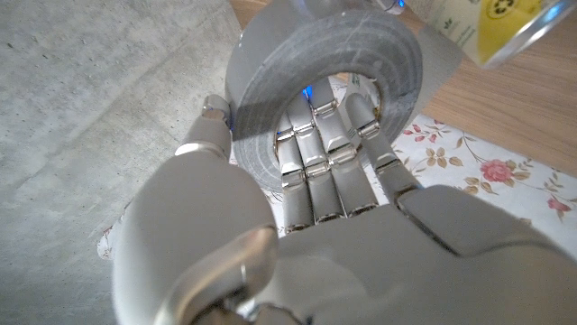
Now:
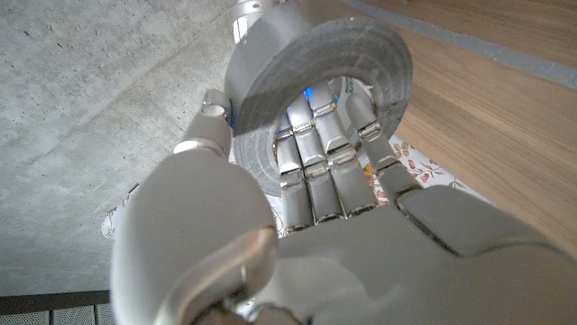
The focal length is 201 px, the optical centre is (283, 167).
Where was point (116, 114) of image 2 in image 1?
[107, 126]
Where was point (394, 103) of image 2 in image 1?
moved
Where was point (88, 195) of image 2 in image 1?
[82, 218]
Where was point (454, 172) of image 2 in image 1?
[463, 126]
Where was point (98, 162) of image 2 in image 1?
[91, 180]
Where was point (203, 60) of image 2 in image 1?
[193, 65]
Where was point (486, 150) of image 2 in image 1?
[494, 89]
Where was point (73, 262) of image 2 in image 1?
[68, 297]
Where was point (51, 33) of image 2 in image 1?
[36, 44]
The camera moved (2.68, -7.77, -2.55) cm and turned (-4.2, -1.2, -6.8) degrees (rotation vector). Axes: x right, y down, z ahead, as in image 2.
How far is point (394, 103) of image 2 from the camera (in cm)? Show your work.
Same point in image 1: it moved, so can't triangulate
Depth ≈ 12.4 cm
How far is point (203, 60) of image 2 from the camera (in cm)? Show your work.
Same point in image 1: (193, 65)
Lens distortion: small, but non-square pixels can throw off triangulation
Depth ≈ 80.8 cm
